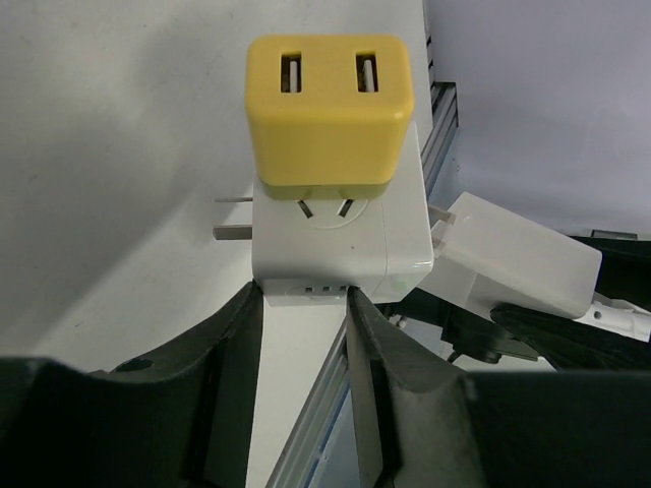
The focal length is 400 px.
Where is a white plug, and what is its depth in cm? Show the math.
Location: (317, 248)
Opposite edges: (253, 232), (426, 209)
Size in pixels = sqrt((426 - 253)^2 + (232 - 209)^2) = 175 px
Real size: about 5.7 cm
Depth = focal length * real size / size in pixels = 400 * 5.7 / 175 = 13.0 cm
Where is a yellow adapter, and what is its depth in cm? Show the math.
Location: (331, 97)
Opposite edges: (247, 116), (410, 116)
Size in pixels = 410 - 247 = 163 px
Real size: about 3.8 cm
Depth = focal length * real size / size in pixels = 400 * 3.8 / 163 = 9.3 cm
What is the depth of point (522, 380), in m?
0.033
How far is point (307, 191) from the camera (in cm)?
12.4
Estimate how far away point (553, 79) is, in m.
0.472
